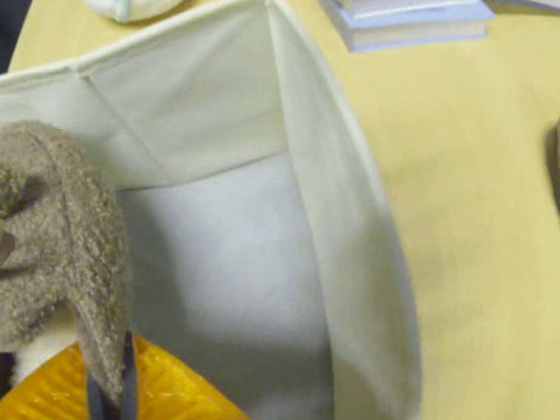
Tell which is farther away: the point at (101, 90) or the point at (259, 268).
point at (259, 268)
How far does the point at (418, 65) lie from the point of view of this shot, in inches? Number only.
13.7
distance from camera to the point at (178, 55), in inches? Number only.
6.8
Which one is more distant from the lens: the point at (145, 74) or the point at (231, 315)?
point at (231, 315)
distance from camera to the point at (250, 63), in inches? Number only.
7.6
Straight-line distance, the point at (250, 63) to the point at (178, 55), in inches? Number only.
1.5
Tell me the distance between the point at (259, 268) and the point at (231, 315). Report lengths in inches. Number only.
1.7
